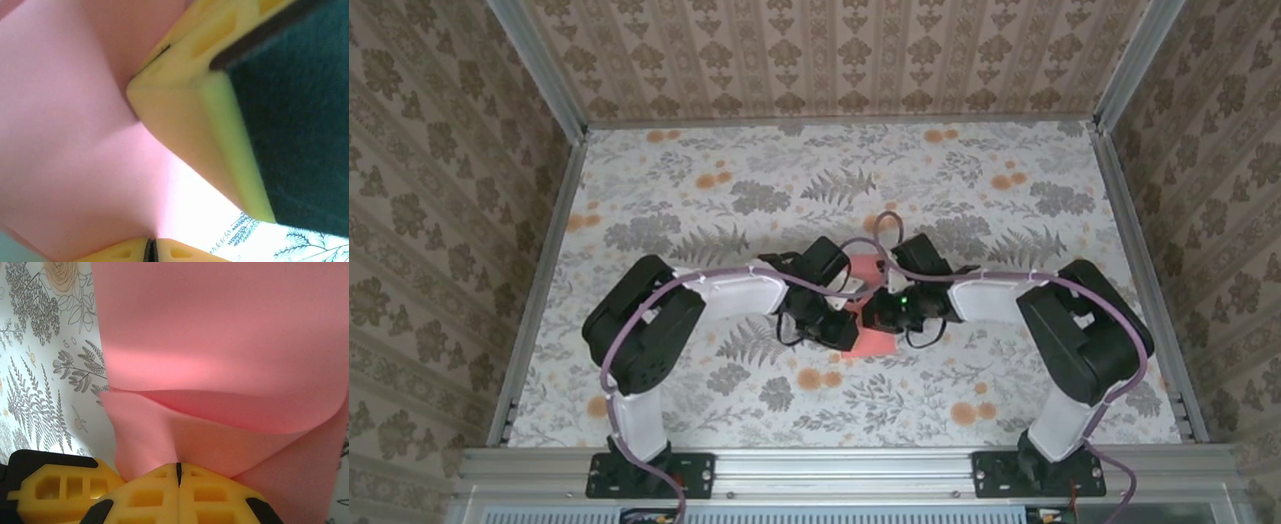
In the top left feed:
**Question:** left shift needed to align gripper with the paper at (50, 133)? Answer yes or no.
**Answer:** Yes

